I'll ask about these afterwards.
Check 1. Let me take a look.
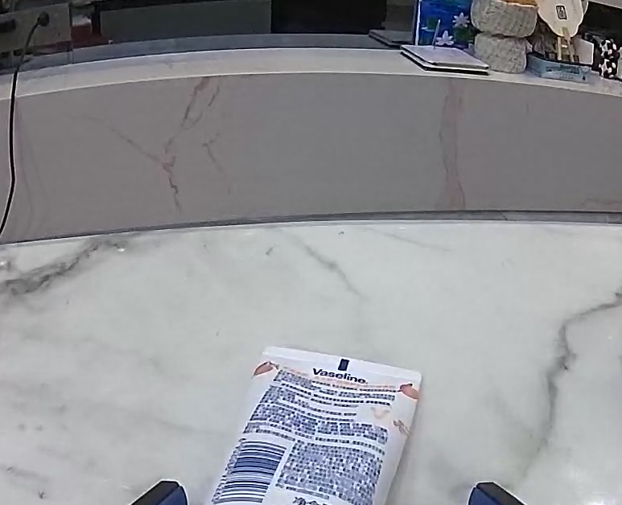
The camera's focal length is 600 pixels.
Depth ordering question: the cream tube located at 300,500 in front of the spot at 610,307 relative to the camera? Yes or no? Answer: Yes.
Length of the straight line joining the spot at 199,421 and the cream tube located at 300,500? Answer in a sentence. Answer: The actual distance between the spot at 199,421 and the cream tube located at 300,500 is close to 0.070 metres.
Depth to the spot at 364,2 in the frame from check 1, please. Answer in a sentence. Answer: From the lens, the spot at 364,2 in the frame from check 1 is about 1.326 metres away.
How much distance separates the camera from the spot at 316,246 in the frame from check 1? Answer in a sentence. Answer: The spot at 316,246 in the frame from check 1 appears at a camera distance of 0.292 metres.
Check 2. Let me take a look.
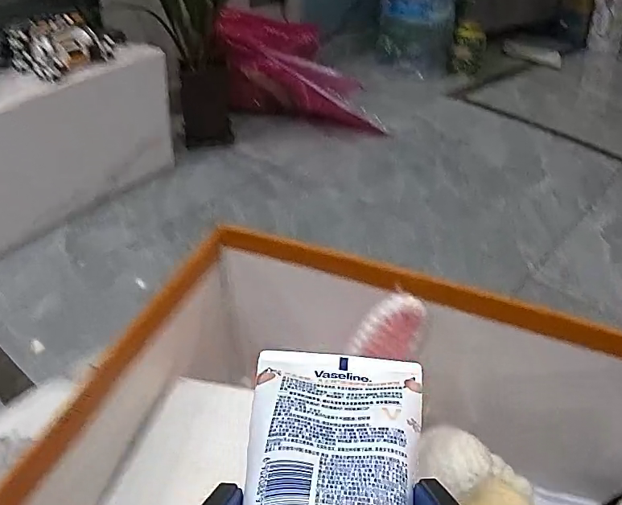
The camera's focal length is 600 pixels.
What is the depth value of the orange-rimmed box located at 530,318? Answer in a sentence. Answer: Seen from the camera, the orange-rimmed box located at 530,318 lies at a depth of 0.204 metres.
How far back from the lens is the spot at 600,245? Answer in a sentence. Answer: The z-distance from the camera to the spot at 600,245 is 1.168 metres.
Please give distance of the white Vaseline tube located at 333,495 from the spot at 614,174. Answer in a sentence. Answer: Between the white Vaseline tube located at 333,495 and the spot at 614,174, the distance is 1.600 metres.
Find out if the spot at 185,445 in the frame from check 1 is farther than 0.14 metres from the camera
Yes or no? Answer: Yes.
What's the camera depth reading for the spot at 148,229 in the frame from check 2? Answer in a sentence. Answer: Seen from the camera, the spot at 148,229 in the frame from check 2 lies at a depth of 1.167 metres.
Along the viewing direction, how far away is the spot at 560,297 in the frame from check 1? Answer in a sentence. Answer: Judging by eye, the spot at 560,297 in the frame from check 1 is 0.263 metres from the camera.
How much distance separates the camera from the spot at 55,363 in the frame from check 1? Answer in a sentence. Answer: The spot at 55,363 in the frame from check 1 appears at a camera distance of 0.212 metres.
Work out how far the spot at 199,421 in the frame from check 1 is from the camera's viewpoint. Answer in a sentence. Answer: Relative to the camera, the spot at 199,421 in the frame from check 1 sits at a depth of 0.190 metres.
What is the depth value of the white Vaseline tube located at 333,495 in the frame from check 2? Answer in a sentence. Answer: From where the picture was taken, the white Vaseline tube located at 333,495 in the frame from check 2 is about 0.117 metres away.
